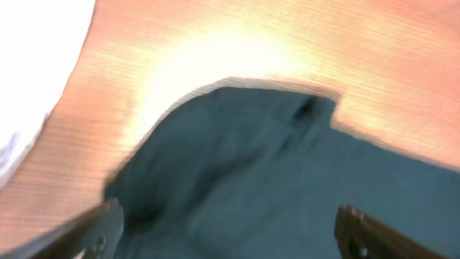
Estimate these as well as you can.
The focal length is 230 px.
Give the lateral move that would center the gripper on the fabric @ (x=233, y=184). Use millimetres. Use signs: + is right. Answer: +4
gripper pushed 300mm where it points... still short of the fabric @ (x=233, y=184)? Answer: no
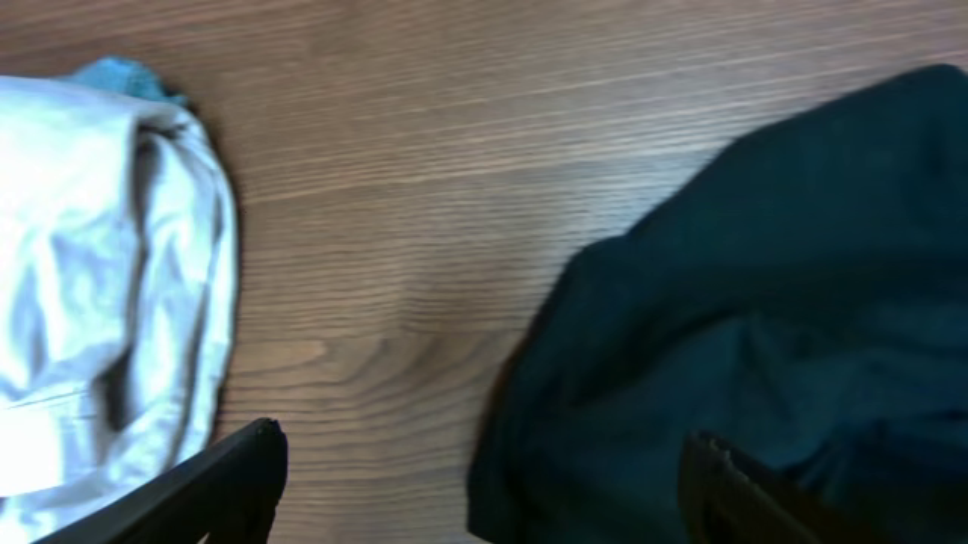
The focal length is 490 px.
Give the lateral move that would center the gripper on the fabric @ (x=758, y=322). Use millimetres. Use signs: + is right. Answer: +138
gripper pushed 290mm where it points... still short of the fabric @ (x=758, y=322)? Answer: no
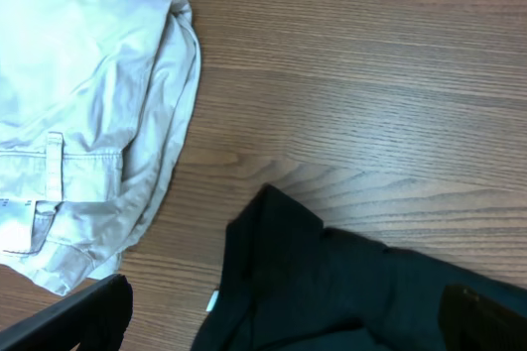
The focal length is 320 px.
Give the lateral move that would center the gripper on the fabric @ (x=84, y=65). Use millimetres. Use signs: + is right. Answer: -164
gripper pushed 300mm where it points... still short of the small white tag @ (x=5, y=236)? Answer: no
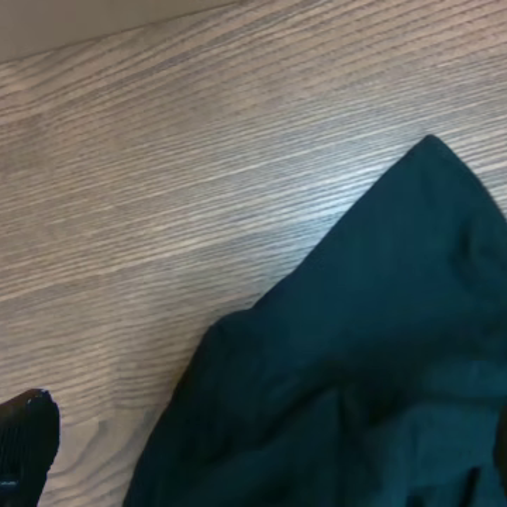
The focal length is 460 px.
Give the lateral move that would center the gripper on the black fabric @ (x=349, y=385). Use millimetres. Use signs: + is right. Answer: +43
gripper pushed 59mm where it points... still short of the black fabric? Answer: yes
